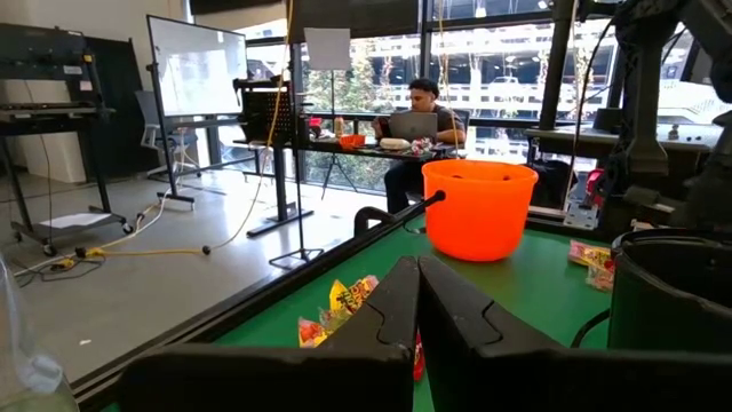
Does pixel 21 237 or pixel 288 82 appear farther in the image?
pixel 21 237

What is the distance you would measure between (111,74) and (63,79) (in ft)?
3.181

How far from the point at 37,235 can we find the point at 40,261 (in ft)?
1.066

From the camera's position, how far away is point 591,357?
0.034m

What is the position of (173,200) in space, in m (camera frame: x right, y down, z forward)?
(-1.918, -0.086, 3.607)

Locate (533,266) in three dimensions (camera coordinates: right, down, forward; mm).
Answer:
(245, 84, 550)

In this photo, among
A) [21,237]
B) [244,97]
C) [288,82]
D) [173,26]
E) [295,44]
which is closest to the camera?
[288,82]

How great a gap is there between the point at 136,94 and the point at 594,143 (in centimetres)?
444.8

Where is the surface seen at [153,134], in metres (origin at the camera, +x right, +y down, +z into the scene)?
(-2.462, -0.859, 4.201)

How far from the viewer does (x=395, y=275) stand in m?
0.090

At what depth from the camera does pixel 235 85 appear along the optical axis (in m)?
2.428

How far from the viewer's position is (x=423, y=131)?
7.641ft

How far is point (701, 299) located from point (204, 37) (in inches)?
157.79

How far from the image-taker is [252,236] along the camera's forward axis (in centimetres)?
281.4

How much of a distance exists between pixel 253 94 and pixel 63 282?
1.589 metres

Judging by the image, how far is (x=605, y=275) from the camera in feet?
1.699

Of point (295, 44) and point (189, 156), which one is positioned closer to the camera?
point (295, 44)

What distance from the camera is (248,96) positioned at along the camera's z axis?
7.950 feet

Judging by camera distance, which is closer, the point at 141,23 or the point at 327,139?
the point at 327,139

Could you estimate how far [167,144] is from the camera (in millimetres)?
3398

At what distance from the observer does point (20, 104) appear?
260.0 centimetres

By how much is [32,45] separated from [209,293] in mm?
2552

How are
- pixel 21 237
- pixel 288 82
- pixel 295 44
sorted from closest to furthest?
1. pixel 288 82
2. pixel 21 237
3. pixel 295 44
